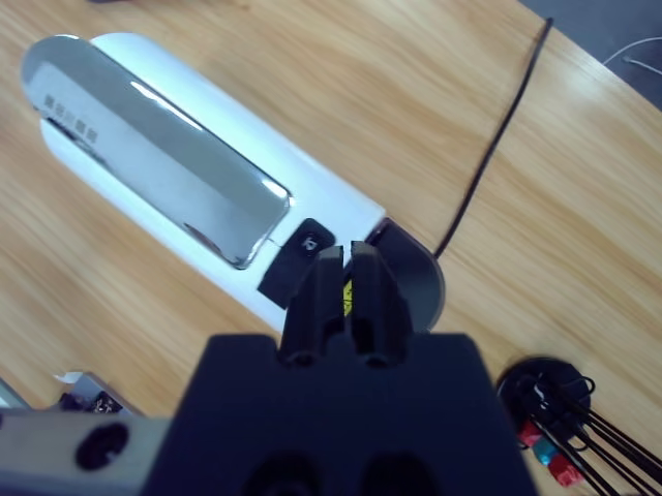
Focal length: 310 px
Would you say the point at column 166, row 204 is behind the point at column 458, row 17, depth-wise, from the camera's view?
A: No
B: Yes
A
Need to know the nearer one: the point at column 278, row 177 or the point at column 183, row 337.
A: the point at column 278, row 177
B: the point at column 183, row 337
A
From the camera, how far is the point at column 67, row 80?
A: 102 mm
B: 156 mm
B
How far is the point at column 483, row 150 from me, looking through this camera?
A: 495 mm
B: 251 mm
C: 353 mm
C
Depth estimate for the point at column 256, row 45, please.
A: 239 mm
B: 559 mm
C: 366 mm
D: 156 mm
C
